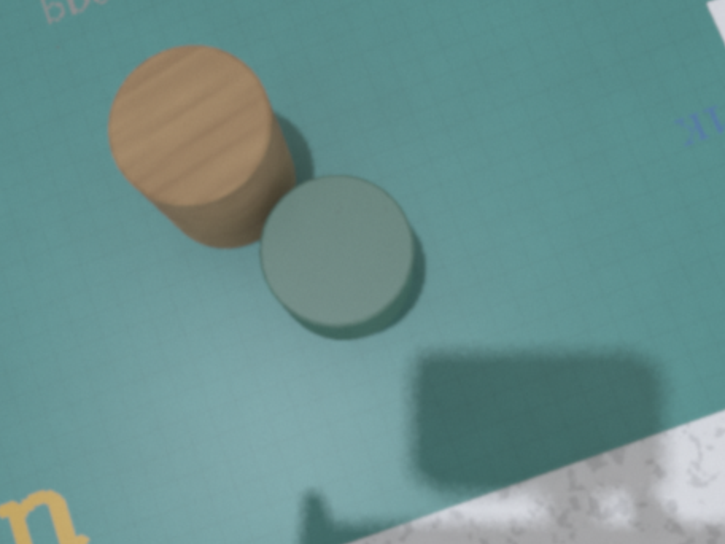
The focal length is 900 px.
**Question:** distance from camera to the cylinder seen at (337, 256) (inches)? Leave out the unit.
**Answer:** 10

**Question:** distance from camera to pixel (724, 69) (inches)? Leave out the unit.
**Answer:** 11

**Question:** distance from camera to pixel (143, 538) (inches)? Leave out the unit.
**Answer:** 10

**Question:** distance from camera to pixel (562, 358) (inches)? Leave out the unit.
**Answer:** 11

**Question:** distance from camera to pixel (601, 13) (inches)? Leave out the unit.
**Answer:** 11

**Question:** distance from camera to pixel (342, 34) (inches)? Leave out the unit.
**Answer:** 11

